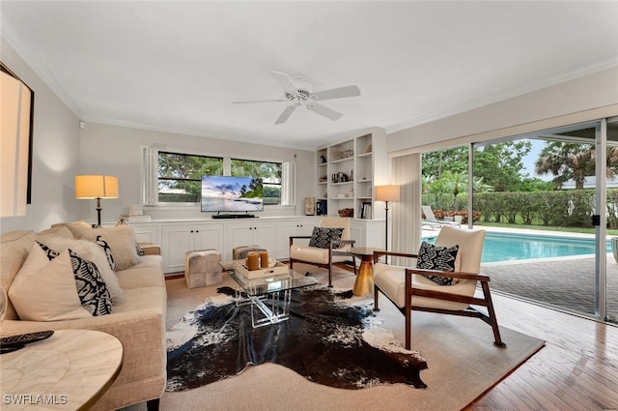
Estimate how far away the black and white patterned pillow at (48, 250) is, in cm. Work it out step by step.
Edge pixels: (37, 240), (51, 260)
Physical size: about 13.1 cm
Size in the image = sqrt((51 - 37)^2 + (260 - 240)^2) = 24 px
Focal length: about 270 px
Depth = focal length * physical size / size in the image = 270 * 13.1 / 24 = 147.4 cm
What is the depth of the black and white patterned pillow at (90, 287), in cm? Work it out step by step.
Edge pixels: (71, 249), (93, 316)
Physical size: about 38.3 cm
Size in the image = sqrt((93 - 71)^2 + (316 - 249)^2) = 71 px
Depth = focal length * physical size / size in the image = 270 * 38.3 / 71 = 145.6 cm
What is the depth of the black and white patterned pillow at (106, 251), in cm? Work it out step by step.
Edge pixels: (96, 236), (115, 266)
Physical size: about 30.4 cm
Size in the image = sqrt((115 - 96)^2 + (266 - 236)^2) = 36 px
Depth = focal length * physical size / size in the image = 270 * 30.4 / 36 = 228.0 cm
